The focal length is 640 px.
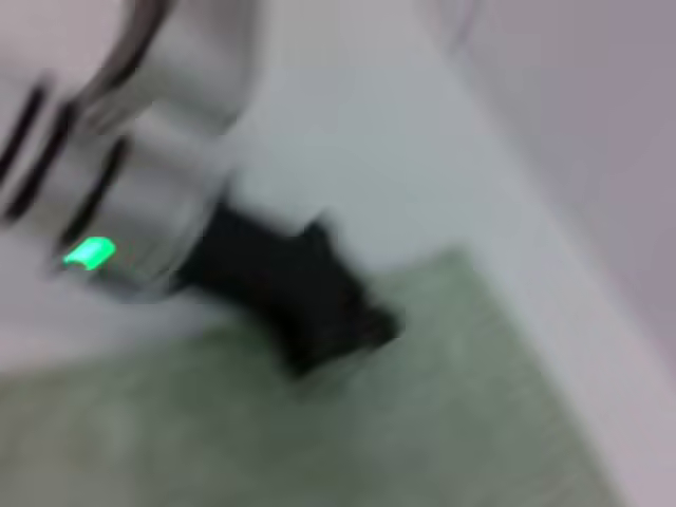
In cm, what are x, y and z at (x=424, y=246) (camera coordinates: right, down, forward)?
(5.0, -0.5, 40.3)

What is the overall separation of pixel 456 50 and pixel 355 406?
0.33 meters

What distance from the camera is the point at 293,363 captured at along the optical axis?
329 millimetres

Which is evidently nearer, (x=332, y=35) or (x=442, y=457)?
(x=442, y=457)

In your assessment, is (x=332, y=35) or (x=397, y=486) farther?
(x=332, y=35)

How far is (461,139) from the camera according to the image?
1.537ft

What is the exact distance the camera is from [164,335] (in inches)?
12.93

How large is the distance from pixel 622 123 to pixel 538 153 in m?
0.07

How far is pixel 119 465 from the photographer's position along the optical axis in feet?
0.95

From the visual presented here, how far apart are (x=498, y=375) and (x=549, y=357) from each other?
0.125ft

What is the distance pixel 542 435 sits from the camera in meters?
0.35

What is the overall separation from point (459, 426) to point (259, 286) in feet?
0.44

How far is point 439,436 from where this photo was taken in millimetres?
337

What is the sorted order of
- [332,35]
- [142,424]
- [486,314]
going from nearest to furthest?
[142,424] → [486,314] → [332,35]

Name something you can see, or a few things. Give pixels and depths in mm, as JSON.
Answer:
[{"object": "towel", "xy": [421, 423], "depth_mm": 338}]

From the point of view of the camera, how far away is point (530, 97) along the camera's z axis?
1.575 feet

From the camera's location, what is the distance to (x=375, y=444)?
32.6 centimetres

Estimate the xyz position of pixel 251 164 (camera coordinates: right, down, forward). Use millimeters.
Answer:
(-59, -58, 405)
